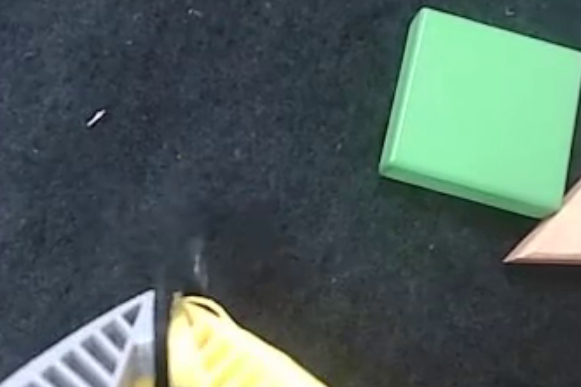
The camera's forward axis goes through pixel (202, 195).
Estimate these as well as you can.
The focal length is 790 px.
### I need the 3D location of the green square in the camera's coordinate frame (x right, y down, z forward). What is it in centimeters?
[5.6, -1.9, 15.6]

